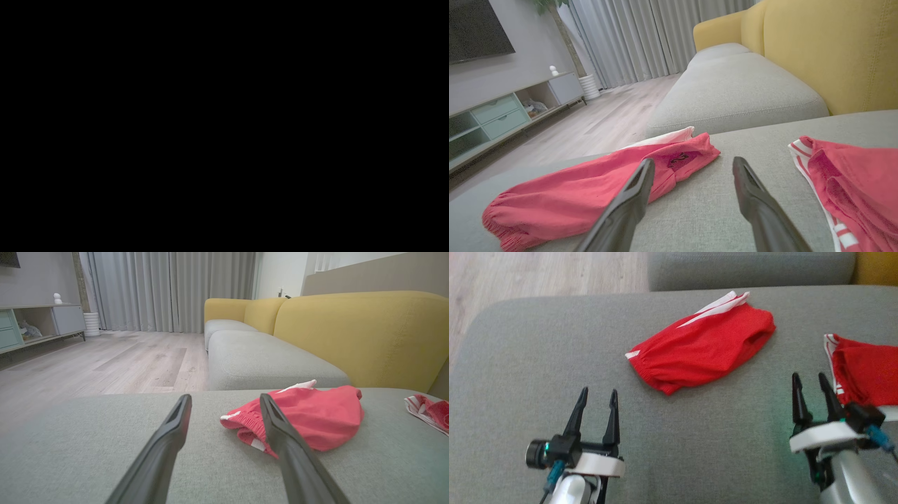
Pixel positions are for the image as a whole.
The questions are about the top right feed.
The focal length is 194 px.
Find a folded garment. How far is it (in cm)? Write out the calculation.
Position in the image: (576, 192)
Opposite edges: (487, 230), (718, 150)
Apparent size = √((718 − 487)² + (230 − 150)²) = 244 px
Real size ≈ 29.5 cm
Depth = focal length × real size / apparent size = 194 × 29.5 / 244 = 23.5 cm
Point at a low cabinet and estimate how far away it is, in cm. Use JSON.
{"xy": [498, 113], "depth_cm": 169.9}
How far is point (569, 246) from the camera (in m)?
0.208
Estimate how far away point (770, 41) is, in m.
1.159
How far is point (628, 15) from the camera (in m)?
3.102
